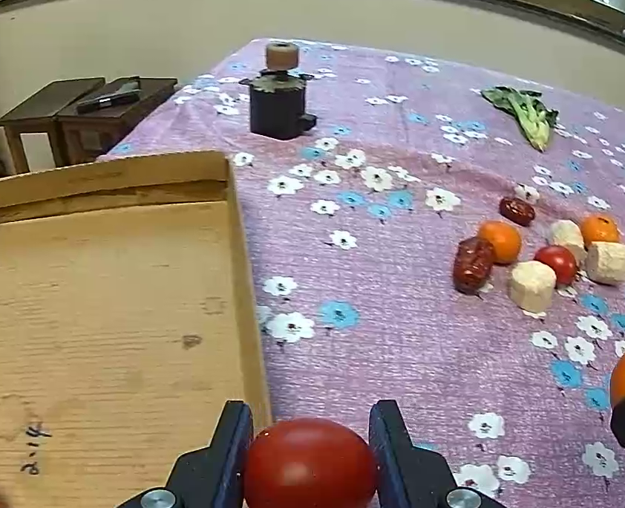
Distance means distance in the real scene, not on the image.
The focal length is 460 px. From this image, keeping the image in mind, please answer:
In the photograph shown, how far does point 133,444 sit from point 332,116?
411 millimetres

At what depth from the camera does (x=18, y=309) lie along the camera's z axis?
0.775 feet

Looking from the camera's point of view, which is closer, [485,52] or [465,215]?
[465,215]

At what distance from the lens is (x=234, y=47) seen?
4.515 feet

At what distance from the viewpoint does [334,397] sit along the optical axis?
222mm

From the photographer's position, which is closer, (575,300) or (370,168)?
(575,300)

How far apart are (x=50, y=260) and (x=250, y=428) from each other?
0.232 m

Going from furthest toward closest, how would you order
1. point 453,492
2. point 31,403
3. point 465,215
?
point 465,215 > point 31,403 > point 453,492

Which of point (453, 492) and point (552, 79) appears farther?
point (552, 79)

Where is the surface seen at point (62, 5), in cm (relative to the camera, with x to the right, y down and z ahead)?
(-90.1, -93.4, 131.7)

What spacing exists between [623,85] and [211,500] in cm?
164.8

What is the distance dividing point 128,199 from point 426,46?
4.066 feet

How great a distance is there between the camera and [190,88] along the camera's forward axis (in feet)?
1.737

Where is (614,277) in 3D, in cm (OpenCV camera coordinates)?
(22.6, 1.2, 28.9)

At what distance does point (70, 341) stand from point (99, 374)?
3.1 centimetres

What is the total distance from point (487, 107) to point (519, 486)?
1.730 ft

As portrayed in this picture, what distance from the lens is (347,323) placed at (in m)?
0.263

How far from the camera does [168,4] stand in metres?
1.303

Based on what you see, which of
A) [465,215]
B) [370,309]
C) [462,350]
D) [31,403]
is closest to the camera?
[31,403]

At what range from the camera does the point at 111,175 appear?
30.8 centimetres

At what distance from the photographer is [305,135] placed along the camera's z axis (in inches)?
17.82

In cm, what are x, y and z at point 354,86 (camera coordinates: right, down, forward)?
(5.6, -22.7, 58.9)

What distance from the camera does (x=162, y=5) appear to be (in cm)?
130.6
